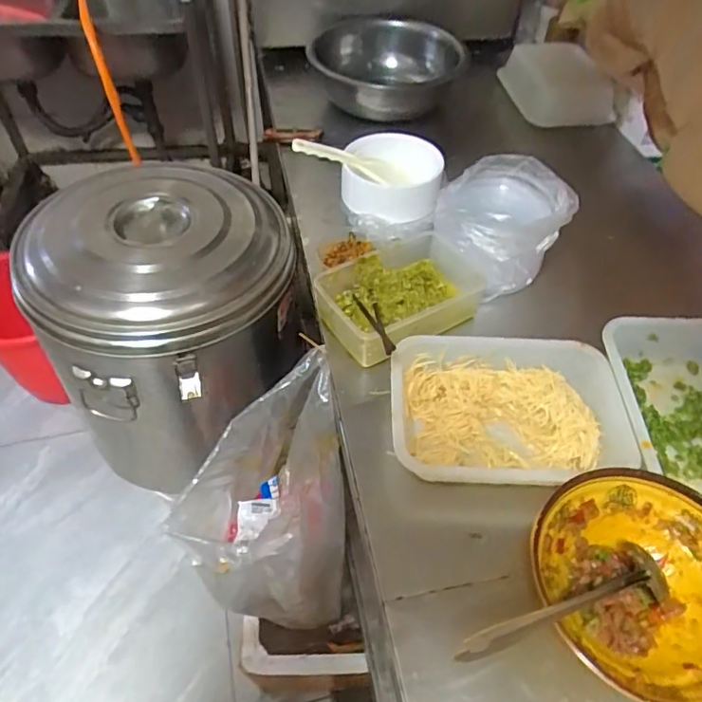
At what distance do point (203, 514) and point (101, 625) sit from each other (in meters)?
0.634

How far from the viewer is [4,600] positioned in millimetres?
1318

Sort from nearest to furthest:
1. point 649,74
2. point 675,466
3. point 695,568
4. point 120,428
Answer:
point 695,568
point 675,466
point 120,428
point 649,74

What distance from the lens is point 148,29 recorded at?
66.89 inches

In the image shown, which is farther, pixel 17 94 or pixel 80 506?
pixel 17 94

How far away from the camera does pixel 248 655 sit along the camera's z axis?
1023 millimetres

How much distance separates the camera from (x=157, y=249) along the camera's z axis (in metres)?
0.828

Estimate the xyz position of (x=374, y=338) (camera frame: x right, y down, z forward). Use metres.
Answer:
(0.031, -0.017, 0.745)

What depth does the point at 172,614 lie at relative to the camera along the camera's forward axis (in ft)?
4.222

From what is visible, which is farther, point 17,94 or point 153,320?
point 17,94

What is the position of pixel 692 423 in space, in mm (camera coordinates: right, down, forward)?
(460, 98, 746)

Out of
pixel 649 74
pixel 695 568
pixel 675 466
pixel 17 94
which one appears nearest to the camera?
pixel 695 568

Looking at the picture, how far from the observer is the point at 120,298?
0.771 metres

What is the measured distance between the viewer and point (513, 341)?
76.7 cm

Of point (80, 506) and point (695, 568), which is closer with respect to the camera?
point (695, 568)

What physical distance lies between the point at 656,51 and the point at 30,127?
220.1cm

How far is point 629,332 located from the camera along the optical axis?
79.7cm

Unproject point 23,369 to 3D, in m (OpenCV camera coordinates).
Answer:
(-0.974, 0.055, 1.644)

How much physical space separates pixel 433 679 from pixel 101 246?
2.355ft

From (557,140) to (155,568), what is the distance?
1.413 metres

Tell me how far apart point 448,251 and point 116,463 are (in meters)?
0.756

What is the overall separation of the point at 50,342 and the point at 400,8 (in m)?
1.252

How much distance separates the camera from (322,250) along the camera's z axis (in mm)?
942
